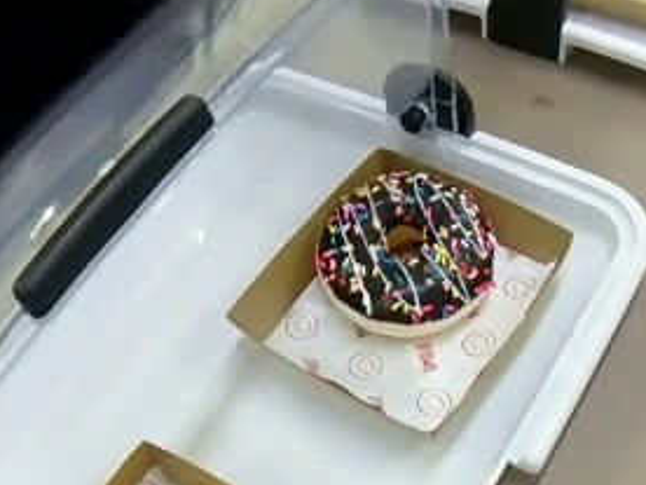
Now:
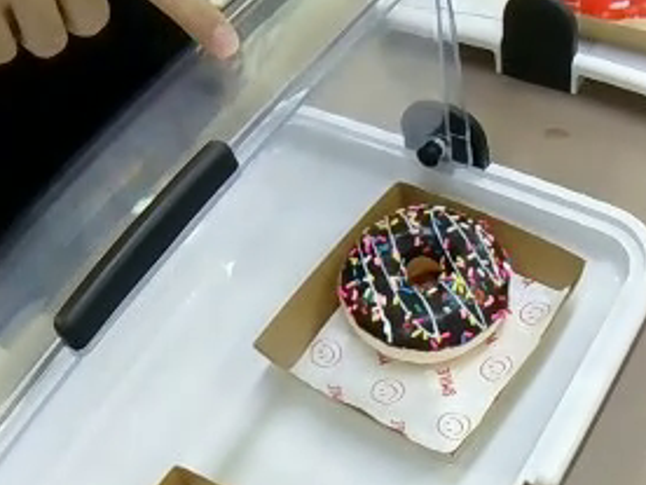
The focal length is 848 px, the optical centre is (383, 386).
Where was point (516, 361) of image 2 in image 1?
[499, 337]
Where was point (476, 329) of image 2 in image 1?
[459, 302]
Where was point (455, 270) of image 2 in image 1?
[437, 241]
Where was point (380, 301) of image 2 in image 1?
[359, 271]
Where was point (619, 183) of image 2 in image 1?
[607, 156]
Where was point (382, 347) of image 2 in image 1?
[360, 320]
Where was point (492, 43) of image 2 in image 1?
[478, 8]
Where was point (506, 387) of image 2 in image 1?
[489, 364]
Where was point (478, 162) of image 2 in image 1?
[463, 129]
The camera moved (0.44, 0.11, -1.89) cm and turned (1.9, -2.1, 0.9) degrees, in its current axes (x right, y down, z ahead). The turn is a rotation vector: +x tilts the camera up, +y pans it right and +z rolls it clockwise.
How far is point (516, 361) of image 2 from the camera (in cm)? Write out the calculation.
Same point in image 1: (499, 337)
Lens distortion: small
Without the rotation = (499, 337) rotated by (-1.9, 2.1, -0.9) degrees = (530, 363)
Shift in x = 530 - 516 = 14 px
Pixels from centre = 530 - 383 = 147 px
Depth = (focal length × move right - pixels from centre × move ahead) / shift = (848 × 0.44 - 147 × (-1.89)) / 14 = (373.12 - (-277.83)) / 14 = 650.95 / 14 = 46.5 cm
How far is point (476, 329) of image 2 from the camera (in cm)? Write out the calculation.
Same point in image 1: (459, 302)
Lens distortion: small
Without the rotation = (459, 302) rotated by (-1.9, 2.1, -0.9) degrees = (489, 329)
Shift in x = 489 - 476 = 13 px
Pixels from centre = 489 - 383 = 106 px
Depth = (focal length × move right - pixels from centre × move ahead) / shift = (848 × 0.44 - 106 × (-1.89)) / 13 = (373.12 - (-200.34)) / 13 = 573.46 / 13 = 44.1 cm
